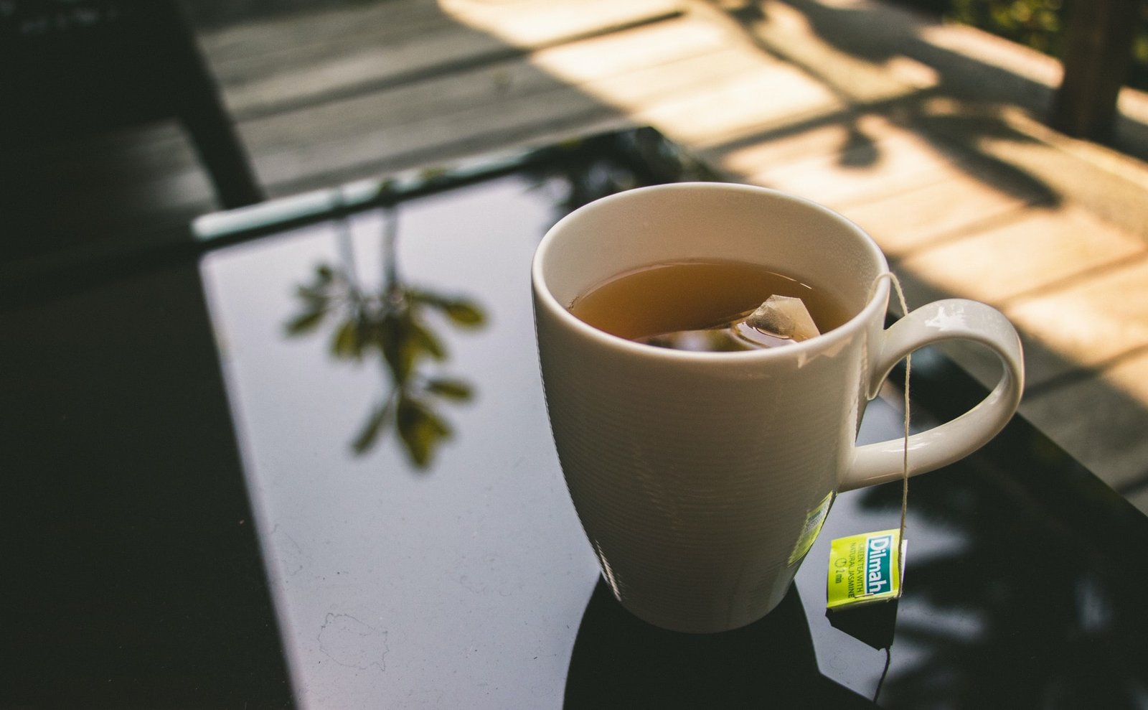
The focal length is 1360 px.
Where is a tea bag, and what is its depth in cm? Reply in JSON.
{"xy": [746, 330], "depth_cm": 34.5}
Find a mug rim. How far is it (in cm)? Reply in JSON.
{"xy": [751, 354], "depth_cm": 29.6}
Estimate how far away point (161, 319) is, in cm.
49.3
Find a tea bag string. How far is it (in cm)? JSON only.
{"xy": [907, 393], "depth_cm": 34.6}
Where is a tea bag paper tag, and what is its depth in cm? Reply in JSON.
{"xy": [866, 568], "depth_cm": 37.0}
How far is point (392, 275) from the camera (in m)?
0.513
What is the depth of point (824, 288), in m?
0.361
